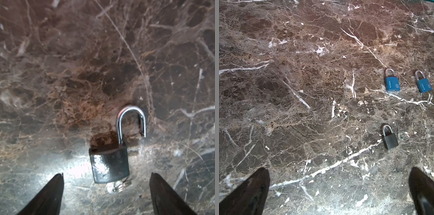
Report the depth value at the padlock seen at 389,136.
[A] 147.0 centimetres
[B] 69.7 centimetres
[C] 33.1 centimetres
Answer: C
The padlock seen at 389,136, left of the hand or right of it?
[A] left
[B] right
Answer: B
